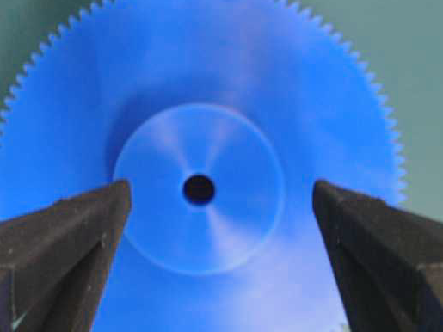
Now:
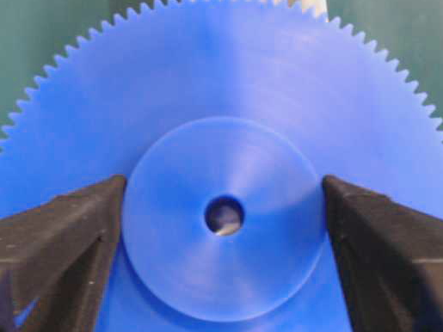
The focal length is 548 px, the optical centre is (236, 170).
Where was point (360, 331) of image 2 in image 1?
on the gripper
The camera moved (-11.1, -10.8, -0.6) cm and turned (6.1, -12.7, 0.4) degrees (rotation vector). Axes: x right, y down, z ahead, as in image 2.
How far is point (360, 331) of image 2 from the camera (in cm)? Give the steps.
Same point in image 1: it moves with the camera, so can't triangulate
Estimated depth ≈ 12.3 cm
